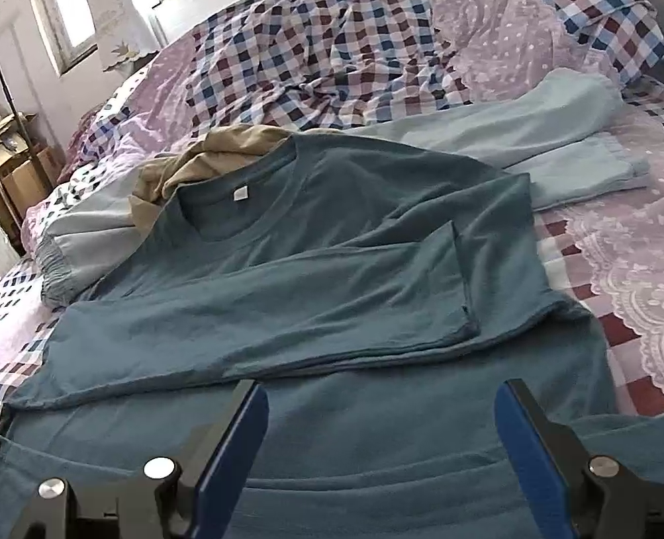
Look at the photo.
Q1. How far apart are the spot at 339,515 and the spot at 485,399 in real space, point to point? No need to be exact. Say it as you would aloud.
A1. nine centimetres

Q2. How far does the spot at 283,497 lie from the point of view of this shot? No need to be exact. Say it as you would aloud.
A2. eighteen centimetres

Q3. What's the depth to the spot at 339,515? No need to be exact. Say it as you would aloud.
A3. sixteen centimetres

Q4. Distance of the spot at 194,165 from the lens? No need to be exact. Say it as you would aloud.
A4. forty-seven centimetres

Q5. Find the distance between the spot at 210,274 and the camera. No need to be exact. Say it as you would aloud.
A5. forty centimetres

